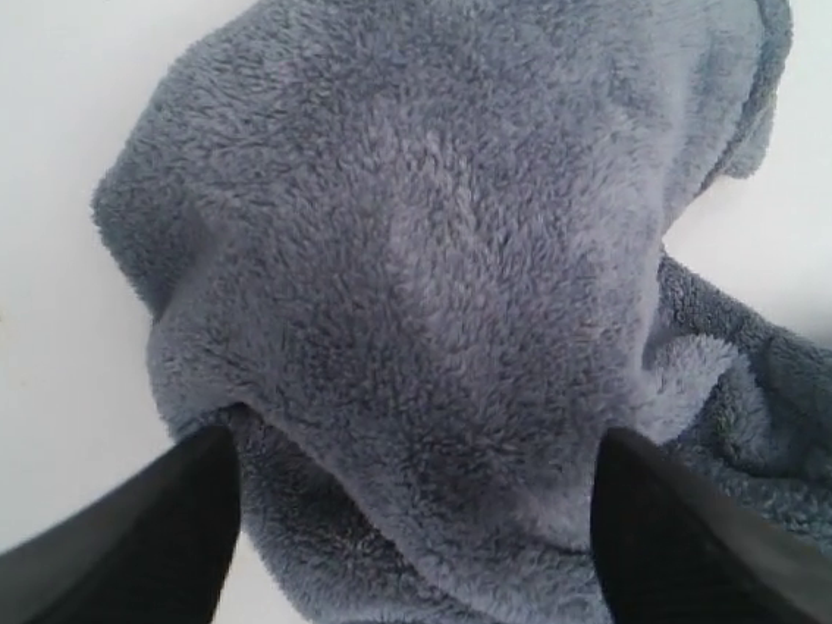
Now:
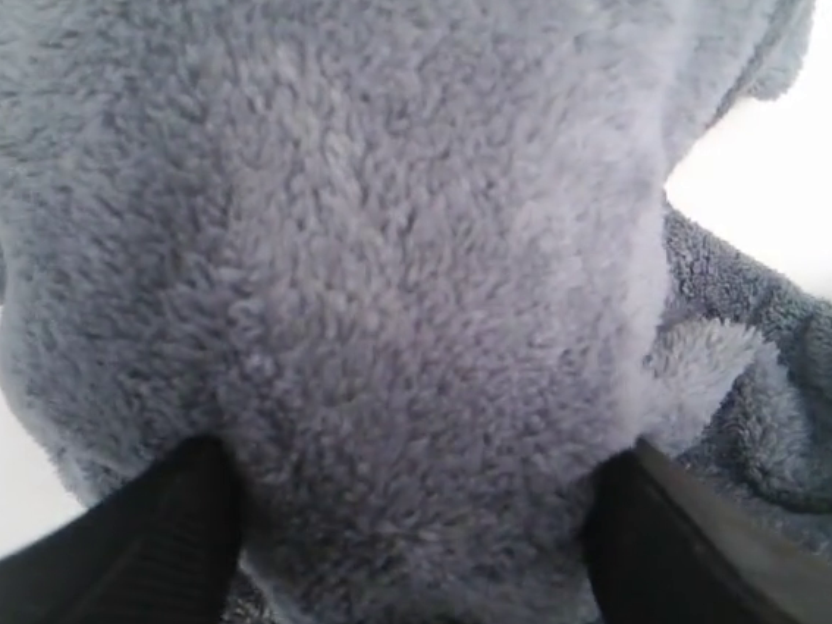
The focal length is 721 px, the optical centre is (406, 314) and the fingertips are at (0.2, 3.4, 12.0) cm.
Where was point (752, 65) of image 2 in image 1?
[725, 155]
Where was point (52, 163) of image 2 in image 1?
[258, 187]
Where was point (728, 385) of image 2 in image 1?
[713, 380]
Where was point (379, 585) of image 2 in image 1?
[470, 481]
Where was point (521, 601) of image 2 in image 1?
[565, 509]
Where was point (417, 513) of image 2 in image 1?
[503, 430]
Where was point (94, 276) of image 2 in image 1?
[287, 262]
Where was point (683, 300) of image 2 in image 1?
[676, 325]
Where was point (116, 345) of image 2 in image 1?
[292, 304]
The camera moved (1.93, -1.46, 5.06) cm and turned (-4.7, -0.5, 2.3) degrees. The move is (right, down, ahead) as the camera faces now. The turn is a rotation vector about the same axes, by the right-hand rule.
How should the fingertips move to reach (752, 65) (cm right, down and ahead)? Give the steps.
Same point in image 1: (725, 155)
Lens distortion: small
Corrected for the turn = (725, 155) rotated by (4.7, 0.5, -2.3) degrees = (732, 78)
Parallax in x = 732 − 752 = -20 px
Pixels from centre = 732 − 406 = 326 px
Depth = (focal length × move right − pixels from centre × move ahead) / parallax = (721 × 1.93 − 326 × 5.06) / (-20) = (1391.53 − 1649.56) / (-20) = -258.03 / (-20) = 12.9 cm
Right of the camera ≈ 6.1 cm
Down from the camera ≈ -4.4 cm
From the fingertips = (right, down, depth) − fingertips = (6.1, -4.4, 12.9) − (0.2, 3.4, 12.0) = (5.9, -7.8, 0.9) cm
Would the fingertips close on that exact spot? no
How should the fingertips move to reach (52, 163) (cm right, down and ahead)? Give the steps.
Same point in image 1: (258, 187)
Lens distortion: small
Corrected for the turn = (258, 187) rotated by (4.7, 0.5, -2.3) degrees = (256, 131)
Parallax in x = 256 − 52 = 204 px
Pixels from centre = 256 − 406 = -150 px
Depth = (focal length × move right − pixels from centre × move ahead) / parallax = (721 × 1.93 − (-150) × 5.06) / 204 = (1391.53 − (-759)) / 204 = 2150.53 / 204 = 10.5 cm
Right of the camera = (x − centre x) × depth / focal length = (52 − 406) × 10.5 / 721 = -5.2 cm
Down from the camera = (y − centre y) × depth / focal length = (163 − 314) × 10.5 / 721 = -2.2 cm
From the fingertips = (right, down, depth) − fingertips = (-5.2, -2.2, 10.5) − (0.2, 3.4, 12.0) = (-5.4, -5.6, -1.5) cm
Would the fingertips close on that exact spot? no
